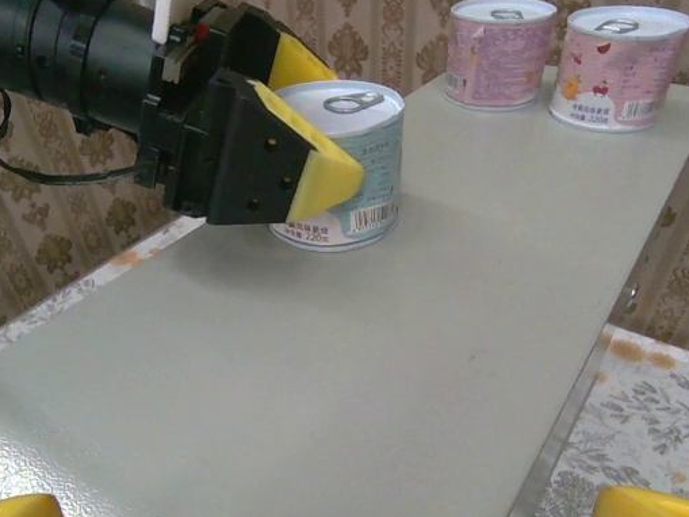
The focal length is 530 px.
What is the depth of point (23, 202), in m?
0.824
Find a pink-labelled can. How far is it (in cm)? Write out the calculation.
Location: (620, 54)
Endpoints: (562, 55), (672, 78)
Span in the image = sqrt((672 - 562)**2 + (78 - 55)**2) = 112 px
True span ~ 7.1 cm
Distance = focal length * true span / span in the image = 530 * 7.1 / 112 = 33.6 cm
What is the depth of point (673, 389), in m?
0.629
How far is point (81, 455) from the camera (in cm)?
18.6
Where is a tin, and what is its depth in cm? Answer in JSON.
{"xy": [359, 113], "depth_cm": 25.5}
